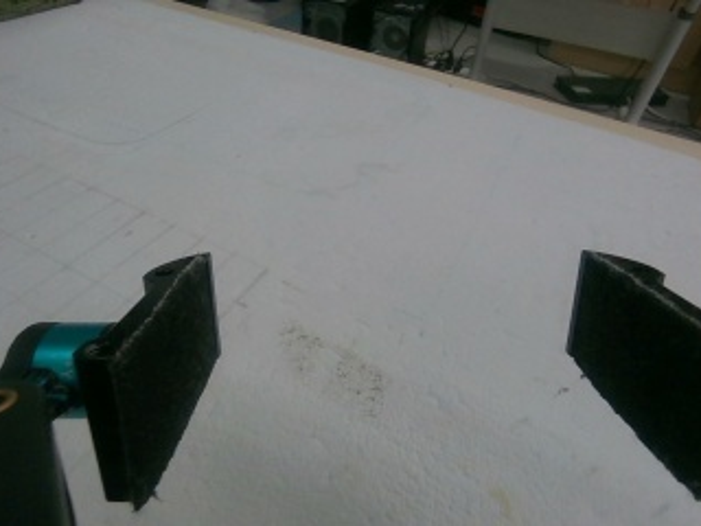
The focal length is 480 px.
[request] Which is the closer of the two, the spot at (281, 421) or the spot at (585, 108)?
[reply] The spot at (281, 421)
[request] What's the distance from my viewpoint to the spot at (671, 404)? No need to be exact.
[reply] 7 centimeters
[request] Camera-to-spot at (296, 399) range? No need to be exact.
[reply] 18 centimeters
